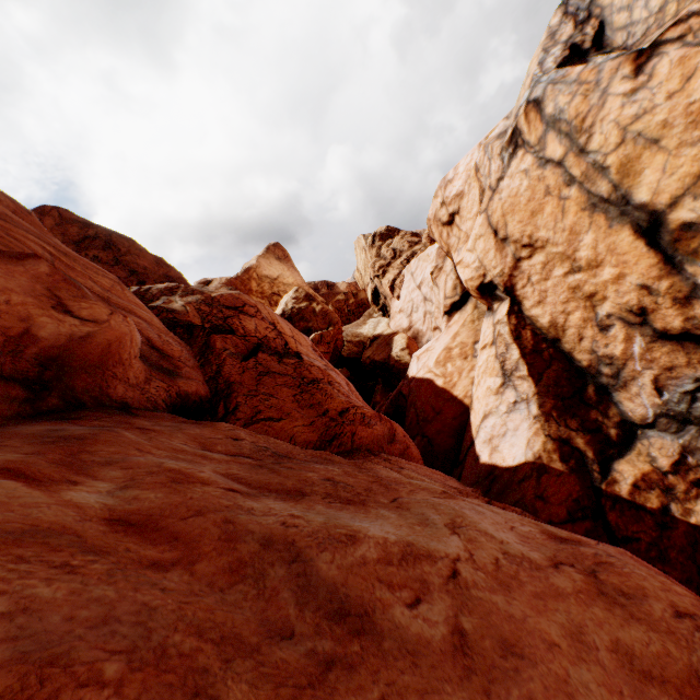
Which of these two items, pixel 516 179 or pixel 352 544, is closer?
pixel 352 544

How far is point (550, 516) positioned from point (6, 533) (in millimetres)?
13481

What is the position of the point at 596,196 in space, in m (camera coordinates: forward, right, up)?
(12.26, 8.64, 5.38)

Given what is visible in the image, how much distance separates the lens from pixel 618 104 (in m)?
11.1

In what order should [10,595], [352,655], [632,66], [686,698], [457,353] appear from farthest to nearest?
1. [457,353]
2. [632,66]
3. [686,698]
4. [352,655]
5. [10,595]

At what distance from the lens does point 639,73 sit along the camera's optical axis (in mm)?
10562

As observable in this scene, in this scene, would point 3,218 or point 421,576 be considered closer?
point 421,576

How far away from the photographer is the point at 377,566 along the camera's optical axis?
4.13m

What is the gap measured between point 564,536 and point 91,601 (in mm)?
8414

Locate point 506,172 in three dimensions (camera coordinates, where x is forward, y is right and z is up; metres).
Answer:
(15.16, 6.80, 7.70)

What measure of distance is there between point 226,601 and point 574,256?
50.8 ft

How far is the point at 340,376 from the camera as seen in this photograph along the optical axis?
2212 centimetres

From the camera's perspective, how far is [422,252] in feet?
147

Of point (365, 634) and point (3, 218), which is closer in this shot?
point (365, 634)

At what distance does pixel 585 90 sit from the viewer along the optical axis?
11711 mm

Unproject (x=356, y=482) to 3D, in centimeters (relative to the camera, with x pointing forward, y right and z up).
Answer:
(709, 12, -269)

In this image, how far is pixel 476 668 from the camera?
3234 millimetres

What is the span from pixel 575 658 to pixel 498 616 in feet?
3.04

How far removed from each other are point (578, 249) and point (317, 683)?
604 inches

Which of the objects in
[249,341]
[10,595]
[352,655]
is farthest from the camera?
[249,341]

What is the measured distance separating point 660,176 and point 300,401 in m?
14.8

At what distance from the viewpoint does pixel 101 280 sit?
14359mm

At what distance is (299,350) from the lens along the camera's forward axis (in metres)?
22.4
